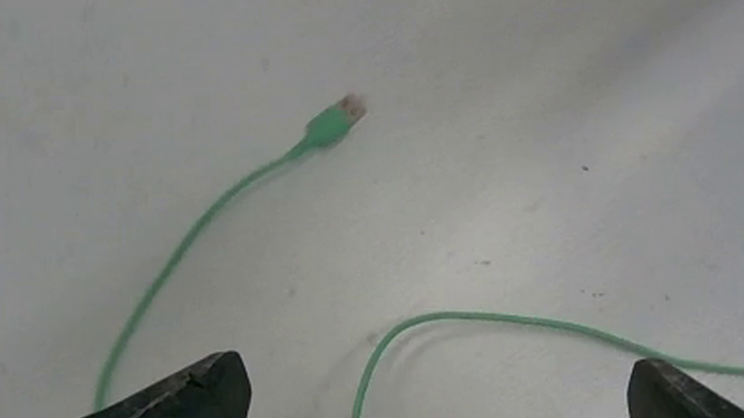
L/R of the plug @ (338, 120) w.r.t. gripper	Left
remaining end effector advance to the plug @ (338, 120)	21 centimeters
